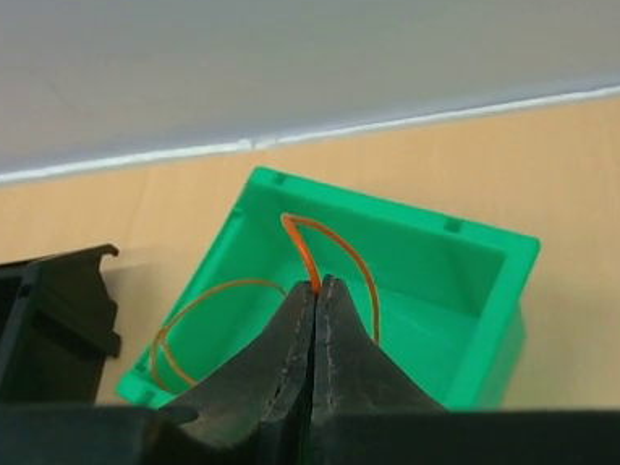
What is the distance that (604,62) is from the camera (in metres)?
0.347

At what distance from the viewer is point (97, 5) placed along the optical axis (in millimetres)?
366

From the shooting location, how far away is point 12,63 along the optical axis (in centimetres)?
41.8

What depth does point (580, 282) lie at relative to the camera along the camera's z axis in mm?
305

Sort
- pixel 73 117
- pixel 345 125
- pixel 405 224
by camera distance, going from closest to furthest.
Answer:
1. pixel 405 224
2. pixel 345 125
3. pixel 73 117

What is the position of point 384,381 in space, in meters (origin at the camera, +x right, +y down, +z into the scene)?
(0.010, 0.020, 0.087)

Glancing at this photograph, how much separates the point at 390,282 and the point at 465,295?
0.045 m

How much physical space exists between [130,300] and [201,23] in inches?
6.76

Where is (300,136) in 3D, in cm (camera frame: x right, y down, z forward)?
(-0.6, -6.4, 42.7)

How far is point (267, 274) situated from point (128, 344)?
0.097 m

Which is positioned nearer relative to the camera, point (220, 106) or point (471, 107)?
point (471, 107)

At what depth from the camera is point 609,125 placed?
34.6 cm

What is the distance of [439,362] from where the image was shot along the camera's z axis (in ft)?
1.003

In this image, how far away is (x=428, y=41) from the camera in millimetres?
354

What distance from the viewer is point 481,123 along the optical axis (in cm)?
38.0

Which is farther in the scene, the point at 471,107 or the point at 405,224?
the point at 471,107

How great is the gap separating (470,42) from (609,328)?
170mm

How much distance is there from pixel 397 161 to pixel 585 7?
13.3 centimetres

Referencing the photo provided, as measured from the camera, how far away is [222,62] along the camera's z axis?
1.282 ft

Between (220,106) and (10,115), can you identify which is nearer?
(220,106)

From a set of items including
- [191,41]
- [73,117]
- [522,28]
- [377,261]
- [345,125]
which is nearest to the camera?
[377,261]

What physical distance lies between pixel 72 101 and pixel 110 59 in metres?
0.059

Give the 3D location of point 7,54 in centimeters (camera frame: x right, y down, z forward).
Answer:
(-19.2, -11.3, 41.1)
